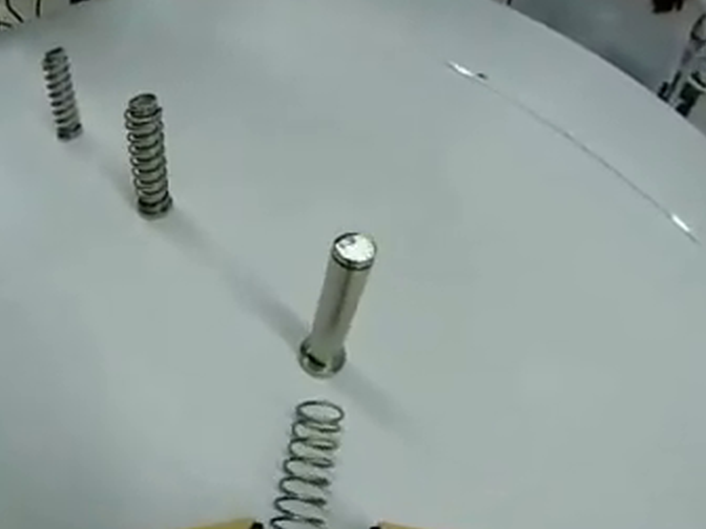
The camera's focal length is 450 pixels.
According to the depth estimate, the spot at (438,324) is 18.5 centimeters from the camera.
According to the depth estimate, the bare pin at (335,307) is 13.3 centimeters from the camera.
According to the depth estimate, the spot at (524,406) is 16.6 centimeters from the camera.
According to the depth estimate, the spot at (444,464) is 14.2 centimeters from the camera.
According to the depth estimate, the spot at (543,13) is 98.0 centimeters from the camera.
